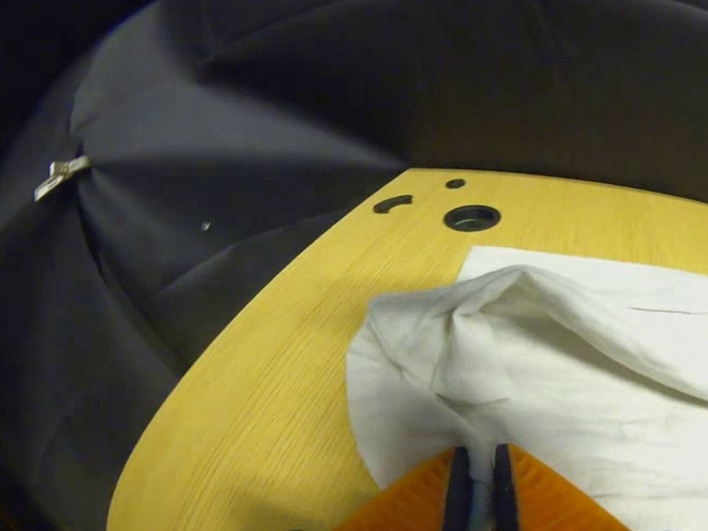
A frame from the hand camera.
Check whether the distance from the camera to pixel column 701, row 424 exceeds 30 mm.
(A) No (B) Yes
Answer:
(B)
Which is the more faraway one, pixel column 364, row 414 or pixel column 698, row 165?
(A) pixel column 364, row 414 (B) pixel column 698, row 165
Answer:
(B)
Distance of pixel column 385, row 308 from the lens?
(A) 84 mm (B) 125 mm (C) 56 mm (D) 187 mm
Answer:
(D)
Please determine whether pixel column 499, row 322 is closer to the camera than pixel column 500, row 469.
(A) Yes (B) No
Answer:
(B)
